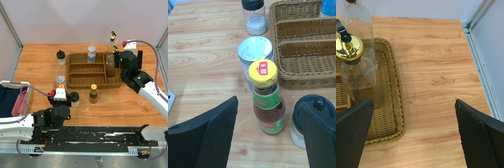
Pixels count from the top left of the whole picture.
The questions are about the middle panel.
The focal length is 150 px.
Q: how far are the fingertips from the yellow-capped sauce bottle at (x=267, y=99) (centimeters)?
4.1 centimeters
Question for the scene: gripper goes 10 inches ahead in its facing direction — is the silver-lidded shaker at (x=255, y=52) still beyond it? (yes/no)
no
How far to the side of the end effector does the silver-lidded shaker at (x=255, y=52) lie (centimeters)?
2.1 centimeters to the left
